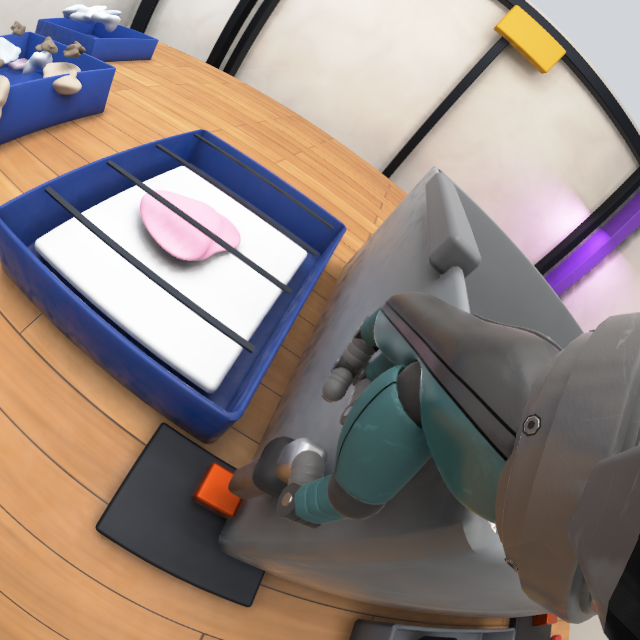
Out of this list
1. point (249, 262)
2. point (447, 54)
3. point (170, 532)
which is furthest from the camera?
point (447, 54)

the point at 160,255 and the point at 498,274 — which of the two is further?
the point at 498,274

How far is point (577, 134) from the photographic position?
1.387 metres

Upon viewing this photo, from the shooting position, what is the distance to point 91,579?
225 millimetres

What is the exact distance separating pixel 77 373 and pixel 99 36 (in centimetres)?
219.3

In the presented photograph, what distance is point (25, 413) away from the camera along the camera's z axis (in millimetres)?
288

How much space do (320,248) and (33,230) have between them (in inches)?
26.71

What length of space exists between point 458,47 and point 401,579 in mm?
2315

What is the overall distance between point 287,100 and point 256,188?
157.6cm

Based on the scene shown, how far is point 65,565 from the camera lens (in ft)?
0.708

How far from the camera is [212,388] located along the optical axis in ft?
1.427

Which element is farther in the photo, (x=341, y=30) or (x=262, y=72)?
(x=262, y=72)

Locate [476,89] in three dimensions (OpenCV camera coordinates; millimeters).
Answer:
(968, -1425, 1480)

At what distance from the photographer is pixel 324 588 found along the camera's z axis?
315 millimetres

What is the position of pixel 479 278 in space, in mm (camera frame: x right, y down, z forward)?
(427, -111, 790)

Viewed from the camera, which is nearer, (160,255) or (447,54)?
(160,255)

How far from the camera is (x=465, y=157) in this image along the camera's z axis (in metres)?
1.778

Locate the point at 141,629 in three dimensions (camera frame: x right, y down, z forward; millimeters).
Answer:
(-214, 371, 216)

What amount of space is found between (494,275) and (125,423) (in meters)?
0.872

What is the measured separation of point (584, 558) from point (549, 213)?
2495 millimetres

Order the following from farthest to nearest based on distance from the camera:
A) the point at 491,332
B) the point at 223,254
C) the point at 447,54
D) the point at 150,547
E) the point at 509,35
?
the point at 447,54
the point at 509,35
the point at 223,254
the point at 150,547
the point at 491,332

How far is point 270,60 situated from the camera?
1.691 meters

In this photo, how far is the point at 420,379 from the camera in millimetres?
85
